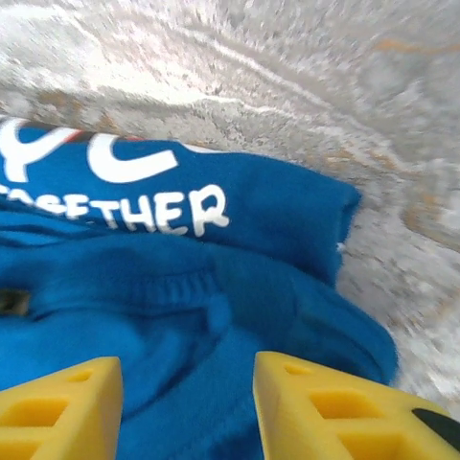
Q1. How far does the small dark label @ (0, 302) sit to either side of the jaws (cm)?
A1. Roughly 6.3 centimetres left for the small dark label @ (0, 302).

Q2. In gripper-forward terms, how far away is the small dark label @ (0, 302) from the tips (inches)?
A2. About 1.3 inches.

